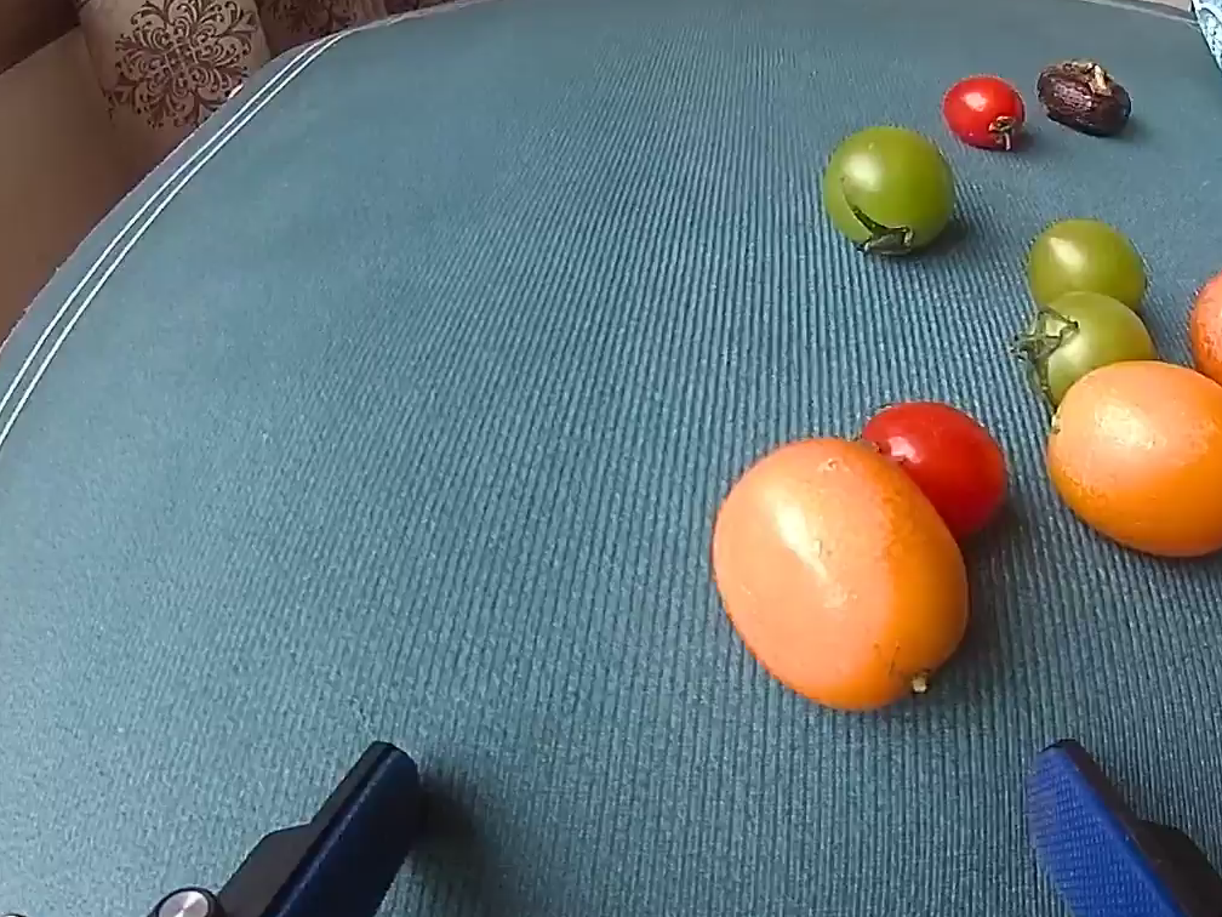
In the camera image, which one lacks the other on its left side: the dark fruit seen at x=1079, y=95 or the oval orange fruit seen at x=837, y=571? Return JSON.
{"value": "the oval orange fruit"}
Measuring how far the dark fruit seen at x=1079, y=95 is from the oval orange fruit seen at x=837, y=571, with the tape's end hooked on the oval orange fruit seen at x=837, y=571, which way does the tape run across the photo: left or right? Return JSON.
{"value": "right"}
Were both items moved onto the same ray from the camera without changing their distances, which would be the occluded one, the dark fruit seen at x=1079, y=95 or the oval orange fruit seen at x=837, y=571? Return JSON.
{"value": "the dark fruit"}
